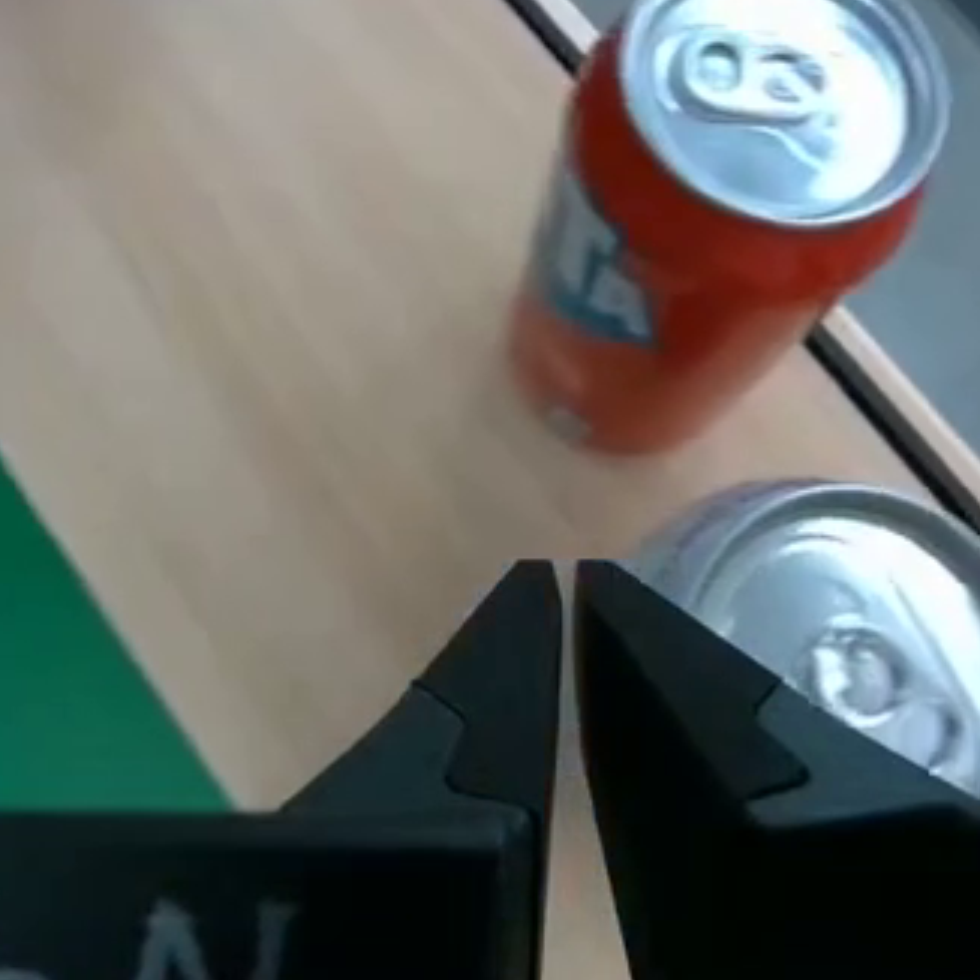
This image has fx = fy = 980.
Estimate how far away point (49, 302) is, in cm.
26.5
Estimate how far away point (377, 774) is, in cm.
6.2
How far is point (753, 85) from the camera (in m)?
0.16
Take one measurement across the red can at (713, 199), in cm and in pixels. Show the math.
Actual size ≈ 5.9 cm
Edge pixels: (581, 67), (825, 311)
Size in pixels = sqrt((825 - 581)^2 + (311 - 67)^2) = 345 px
